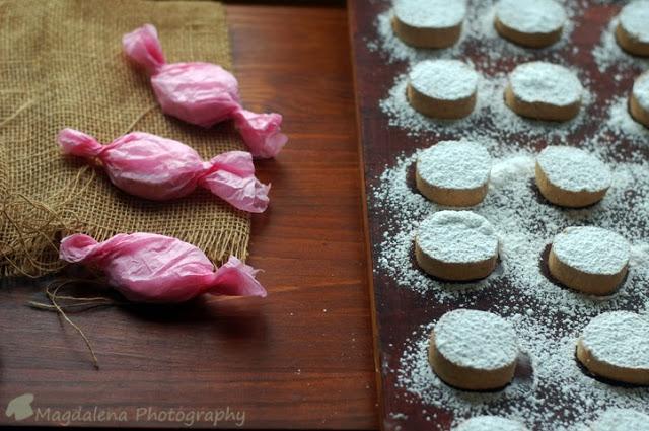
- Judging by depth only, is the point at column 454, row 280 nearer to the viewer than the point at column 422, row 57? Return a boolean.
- true
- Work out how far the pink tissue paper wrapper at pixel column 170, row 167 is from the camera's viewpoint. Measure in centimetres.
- Close to 68.7 cm.
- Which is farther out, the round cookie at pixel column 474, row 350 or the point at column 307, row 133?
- The point at column 307, row 133 is the more distant one.
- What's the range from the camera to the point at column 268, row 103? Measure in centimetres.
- 76.4 cm from the camera.
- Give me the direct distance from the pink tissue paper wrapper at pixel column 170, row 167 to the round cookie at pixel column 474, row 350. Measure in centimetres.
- Roughly 17.9 cm.
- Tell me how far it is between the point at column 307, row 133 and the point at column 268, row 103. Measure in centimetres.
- I'd say 3.1 cm.
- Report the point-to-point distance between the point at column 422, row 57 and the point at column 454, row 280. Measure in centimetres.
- approx 16.6 cm
